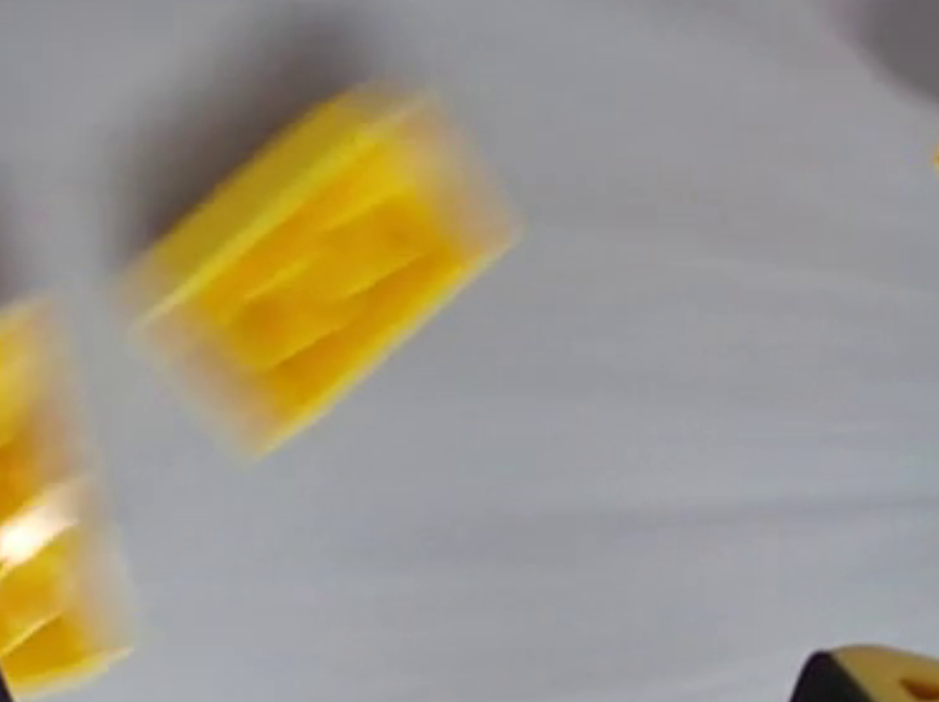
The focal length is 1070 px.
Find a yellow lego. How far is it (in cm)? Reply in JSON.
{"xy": [323, 252], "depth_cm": 16.0}
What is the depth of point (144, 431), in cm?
17.6
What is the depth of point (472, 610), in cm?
22.3
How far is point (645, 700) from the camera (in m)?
0.265
